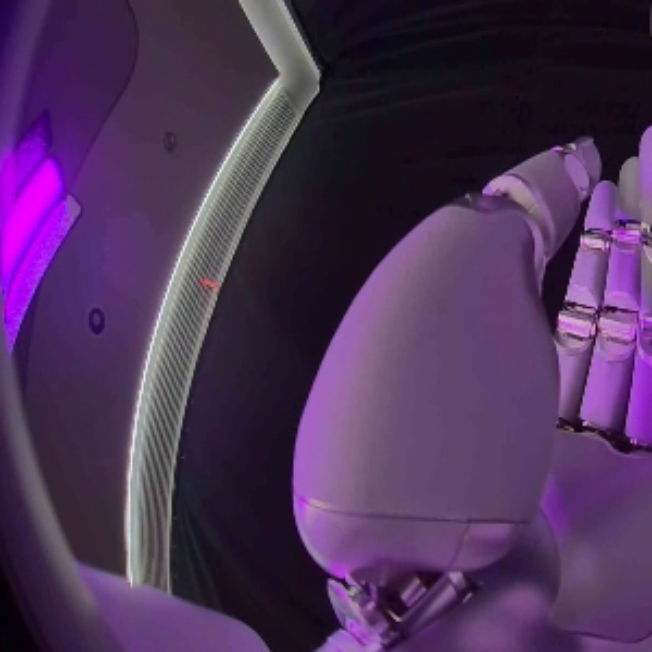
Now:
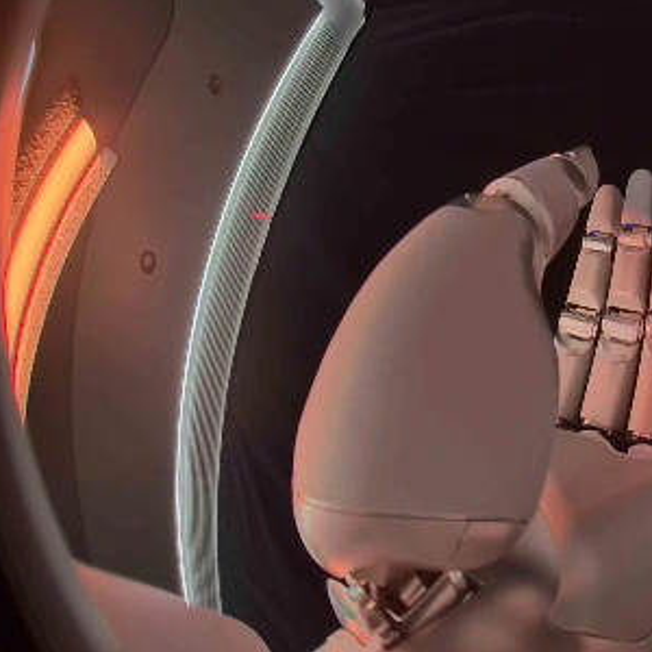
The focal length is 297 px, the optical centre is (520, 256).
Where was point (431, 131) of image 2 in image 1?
[381, 205]
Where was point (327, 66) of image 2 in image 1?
[280, 134]
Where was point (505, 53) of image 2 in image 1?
[452, 129]
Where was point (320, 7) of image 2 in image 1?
[277, 73]
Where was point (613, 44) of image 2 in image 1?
[553, 119]
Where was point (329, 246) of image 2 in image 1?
[279, 319]
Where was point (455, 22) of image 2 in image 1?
[405, 98]
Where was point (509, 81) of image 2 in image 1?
[456, 157]
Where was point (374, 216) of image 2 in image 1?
[325, 289]
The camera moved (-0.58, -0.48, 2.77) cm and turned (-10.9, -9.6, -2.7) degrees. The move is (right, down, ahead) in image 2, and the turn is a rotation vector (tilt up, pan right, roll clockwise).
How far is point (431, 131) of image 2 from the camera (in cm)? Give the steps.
In image 1: (381, 205)
Lens distortion: too large to triangulate
Estimated depth: about 93.6 cm
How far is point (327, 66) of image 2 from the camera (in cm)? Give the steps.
In image 1: (280, 134)
Lens distortion: too large to triangulate
Estimated depth: about 132.6 cm
